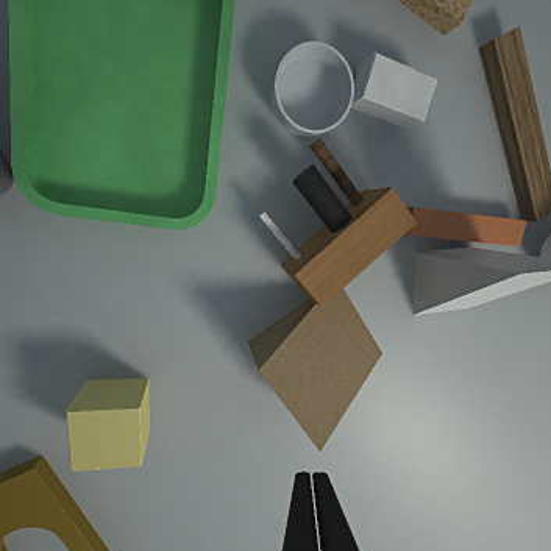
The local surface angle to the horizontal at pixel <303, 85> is 0 deg.
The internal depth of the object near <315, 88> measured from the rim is 1.9 cm.
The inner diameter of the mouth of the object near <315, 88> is 4.7 cm.
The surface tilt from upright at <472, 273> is 0 deg.
